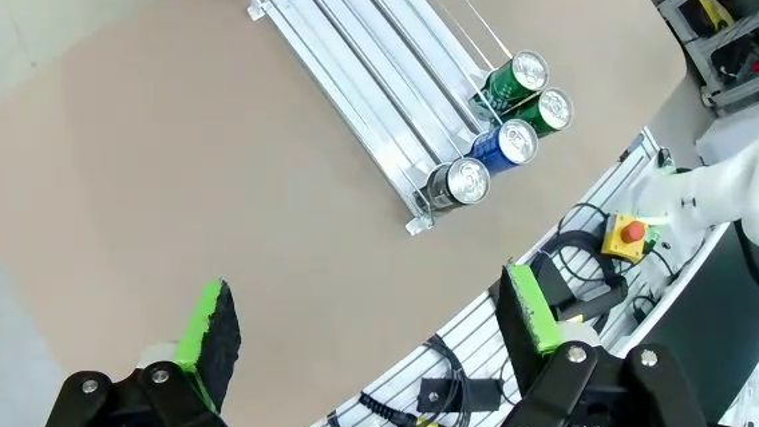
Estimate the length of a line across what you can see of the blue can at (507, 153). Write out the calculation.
Physical size: about 4.5 cm
Endpoints: (495, 130), (514, 166)
Size in the image = sqrt((514 - 495)^2 + (166 - 130)^2) = 41 px
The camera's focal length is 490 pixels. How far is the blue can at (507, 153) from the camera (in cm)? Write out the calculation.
Distance = focal length * physical size / size in the image = 490 * 4.5 / 41 = 53.8 cm
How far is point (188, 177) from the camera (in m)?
0.595
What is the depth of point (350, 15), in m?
0.671
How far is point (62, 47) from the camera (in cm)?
147.1
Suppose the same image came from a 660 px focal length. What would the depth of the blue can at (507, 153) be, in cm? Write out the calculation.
Distance = focal length * physical size / size in the image = 660 * 4.5 / 41 = 72.4 cm
